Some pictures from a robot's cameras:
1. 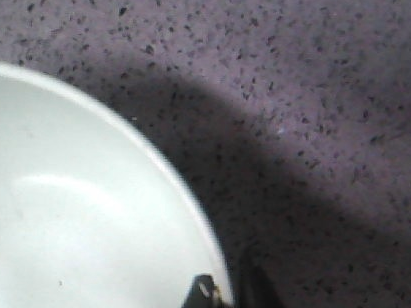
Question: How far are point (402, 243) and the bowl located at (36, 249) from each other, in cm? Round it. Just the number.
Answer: 12

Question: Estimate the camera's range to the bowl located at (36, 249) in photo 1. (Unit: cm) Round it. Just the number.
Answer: 16

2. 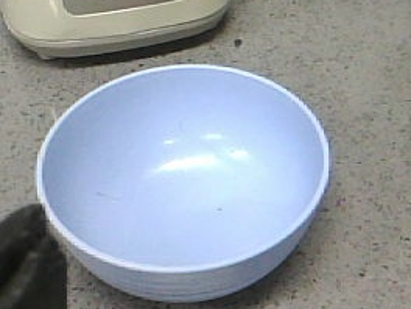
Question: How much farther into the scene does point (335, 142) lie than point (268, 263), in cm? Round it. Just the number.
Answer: 11

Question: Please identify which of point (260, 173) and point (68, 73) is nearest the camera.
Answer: point (260, 173)

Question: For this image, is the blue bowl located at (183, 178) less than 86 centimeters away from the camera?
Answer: Yes

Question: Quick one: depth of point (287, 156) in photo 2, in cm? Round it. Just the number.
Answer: 39

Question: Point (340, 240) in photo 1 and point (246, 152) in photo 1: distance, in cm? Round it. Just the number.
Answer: 4

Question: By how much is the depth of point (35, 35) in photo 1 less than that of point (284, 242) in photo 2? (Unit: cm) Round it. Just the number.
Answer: 15

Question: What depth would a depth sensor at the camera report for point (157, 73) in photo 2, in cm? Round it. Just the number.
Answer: 40

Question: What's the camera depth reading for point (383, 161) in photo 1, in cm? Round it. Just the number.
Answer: 16

